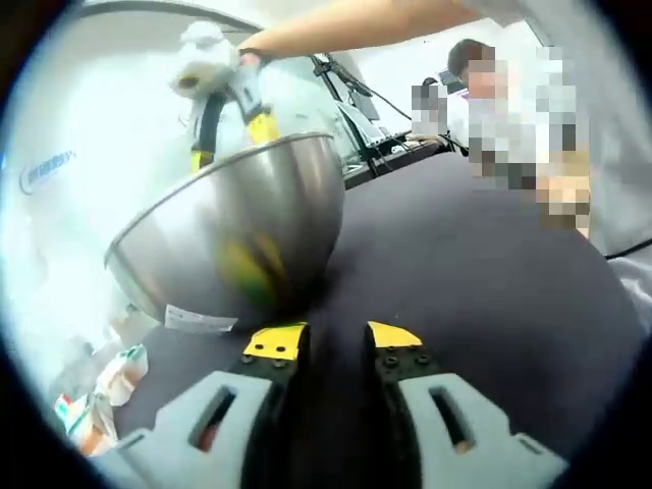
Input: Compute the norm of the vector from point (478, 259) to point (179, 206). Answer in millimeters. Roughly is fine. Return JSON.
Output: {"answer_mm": 202}
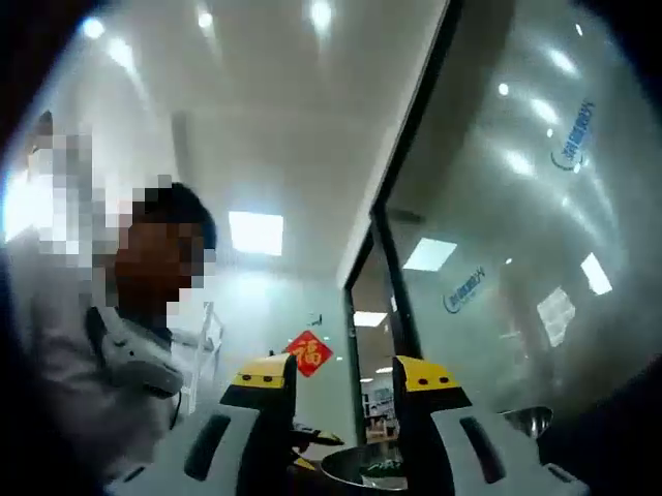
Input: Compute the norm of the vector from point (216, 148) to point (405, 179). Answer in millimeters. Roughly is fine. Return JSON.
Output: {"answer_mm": 1286}
